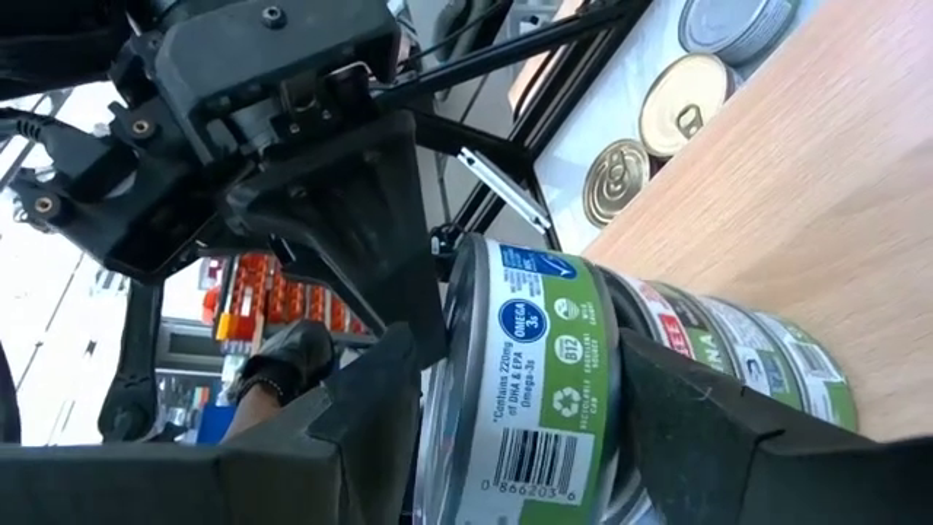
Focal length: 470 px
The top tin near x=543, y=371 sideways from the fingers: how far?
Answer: right by 4 mm
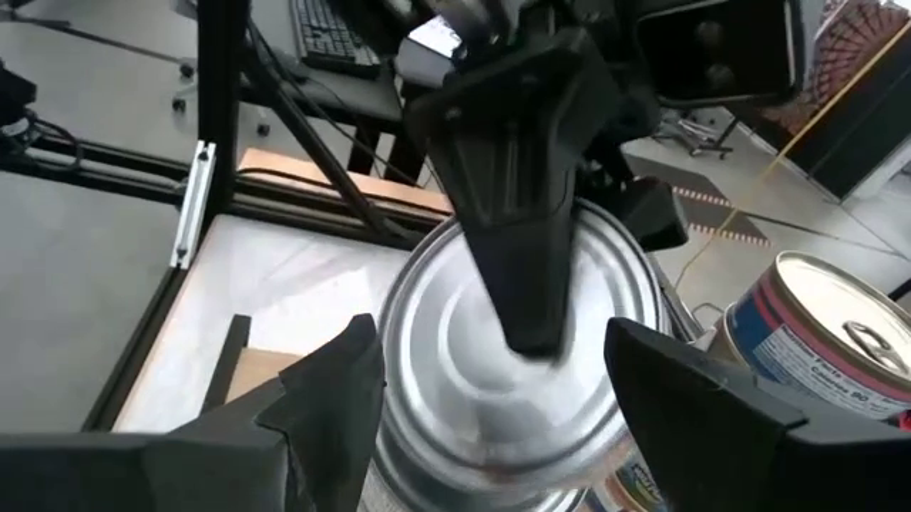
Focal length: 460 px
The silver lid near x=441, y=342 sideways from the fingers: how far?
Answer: left by 17 mm
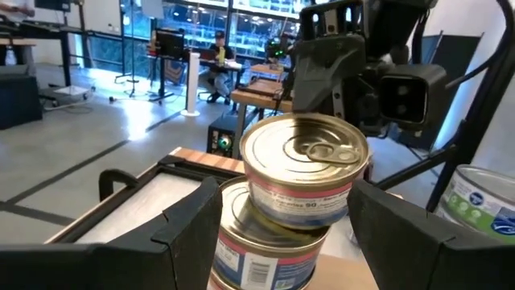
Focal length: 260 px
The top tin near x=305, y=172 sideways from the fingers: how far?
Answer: right by 14 mm
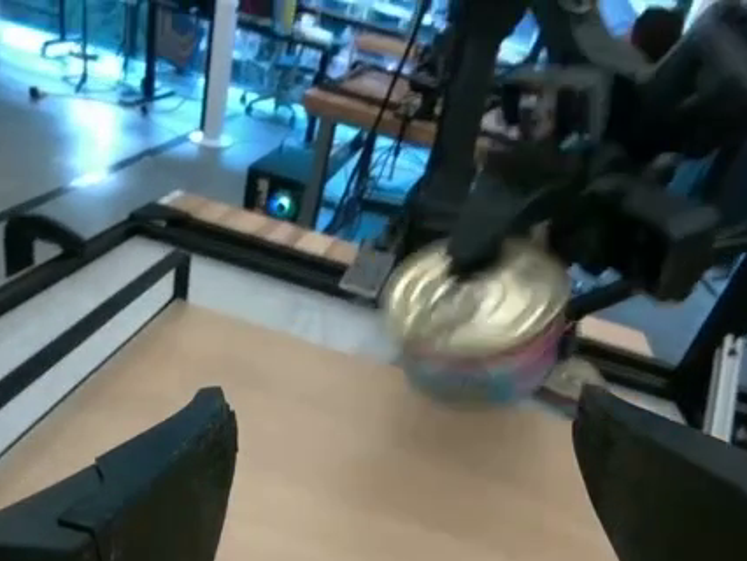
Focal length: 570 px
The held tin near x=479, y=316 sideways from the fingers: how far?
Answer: right by 51 mm
